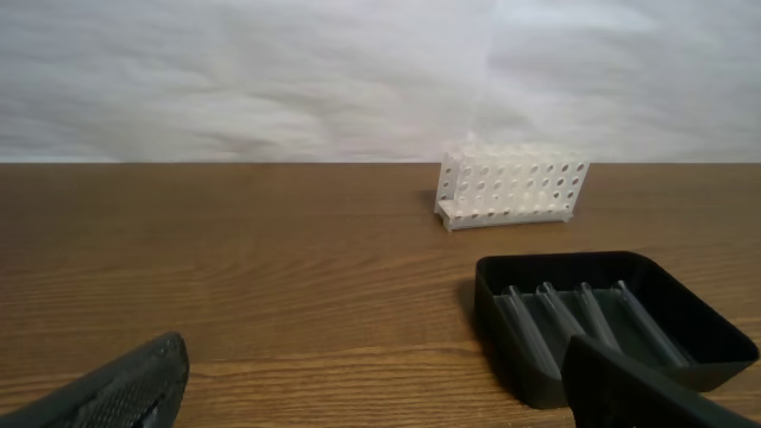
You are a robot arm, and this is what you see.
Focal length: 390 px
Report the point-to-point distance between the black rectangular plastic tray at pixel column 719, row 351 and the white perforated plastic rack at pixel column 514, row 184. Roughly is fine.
Somewhere around 25 cm.
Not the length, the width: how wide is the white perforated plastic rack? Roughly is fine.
The white perforated plastic rack: about 10 cm.
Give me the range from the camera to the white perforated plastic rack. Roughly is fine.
Somewhere near 48 cm.
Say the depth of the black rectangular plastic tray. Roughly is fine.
Around 31 cm.
